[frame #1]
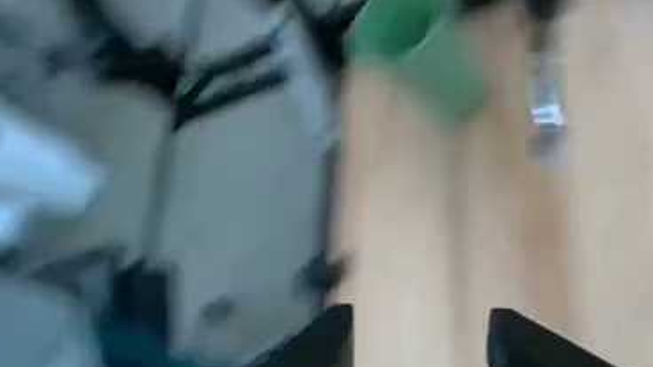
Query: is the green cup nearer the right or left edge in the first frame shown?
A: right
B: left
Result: A: right
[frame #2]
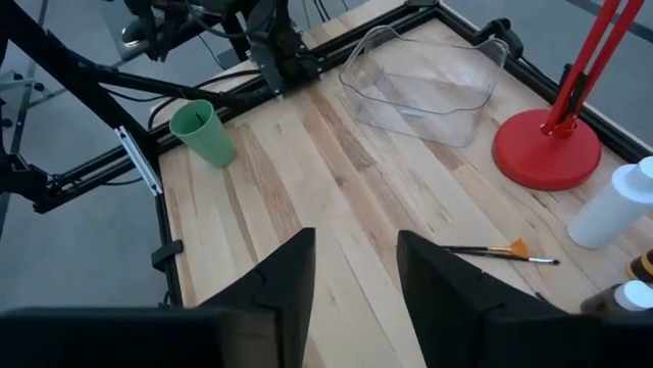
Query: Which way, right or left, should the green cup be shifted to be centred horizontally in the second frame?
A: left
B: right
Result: B: right
